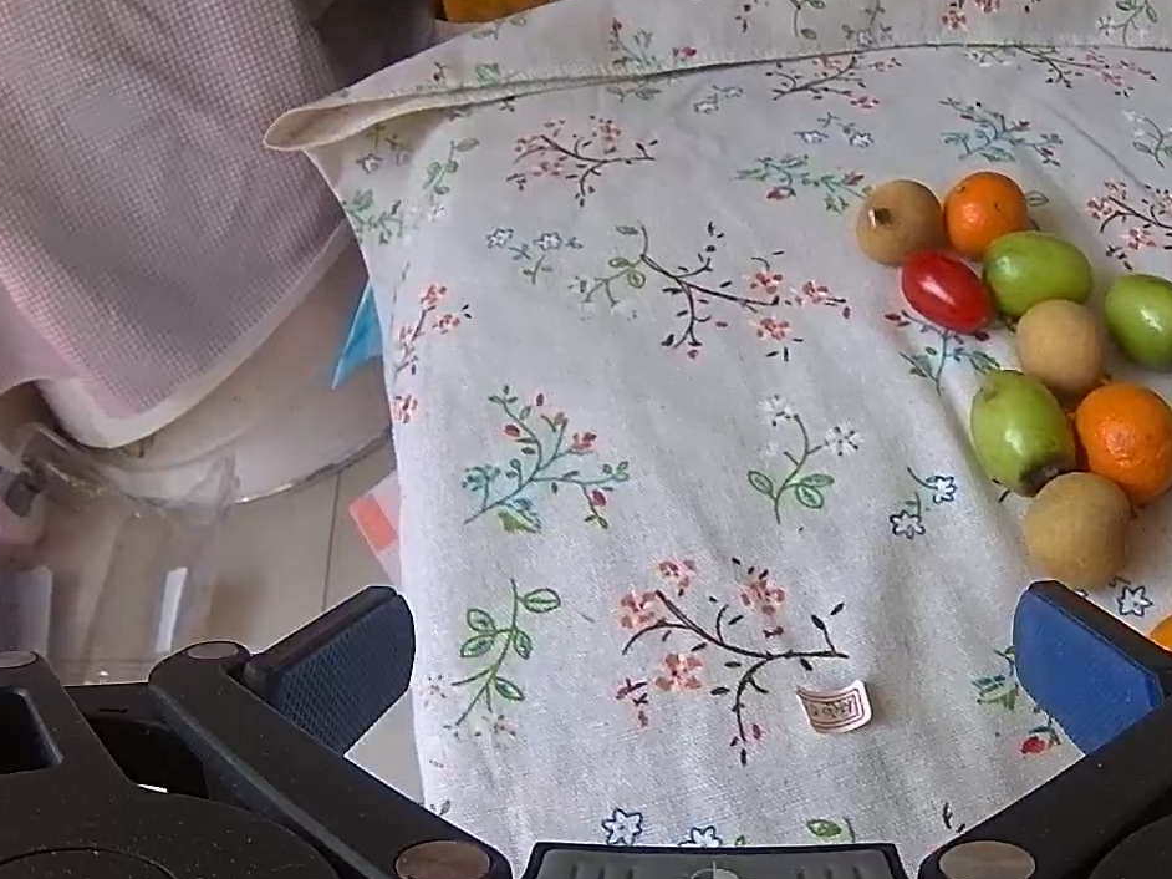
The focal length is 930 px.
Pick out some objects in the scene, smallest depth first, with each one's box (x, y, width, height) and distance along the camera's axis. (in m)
small paper label: [798, 681, 75, 52]; 0.209 m
brown round fruit: [1024, 472, 108, 118]; 0.215 m
brown round fruit: [1015, 300, 90, 101]; 0.256 m
red cherry tomato: [901, 251, 92, 81]; 0.281 m
orange fruit: [943, 171, 88, 88]; 0.292 m
brown round fruit: [855, 179, 92, 87]; 0.293 m

